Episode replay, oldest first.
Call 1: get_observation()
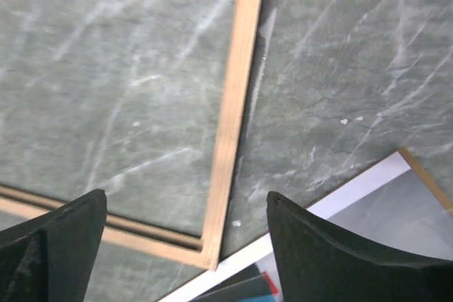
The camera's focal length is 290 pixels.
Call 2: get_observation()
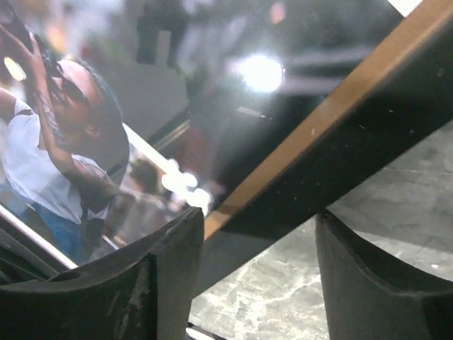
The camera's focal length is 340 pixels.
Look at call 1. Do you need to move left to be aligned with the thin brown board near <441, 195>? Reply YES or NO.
NO.
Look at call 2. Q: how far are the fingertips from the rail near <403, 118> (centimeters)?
7.5 cm.
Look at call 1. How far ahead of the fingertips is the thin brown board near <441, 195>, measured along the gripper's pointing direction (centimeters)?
3.5 cm.
